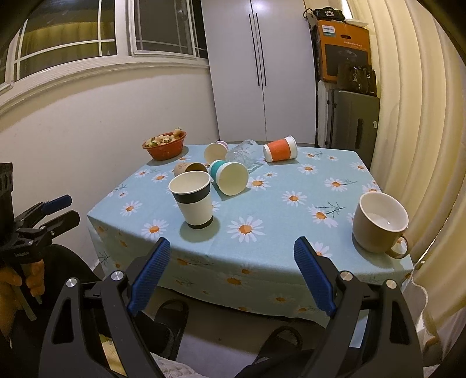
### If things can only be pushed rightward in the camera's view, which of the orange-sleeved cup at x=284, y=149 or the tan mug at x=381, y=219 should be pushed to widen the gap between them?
the tan mug

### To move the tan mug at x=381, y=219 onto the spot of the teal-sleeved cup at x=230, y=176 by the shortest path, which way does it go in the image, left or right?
left

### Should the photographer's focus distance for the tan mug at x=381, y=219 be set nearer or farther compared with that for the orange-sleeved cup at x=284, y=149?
nearer

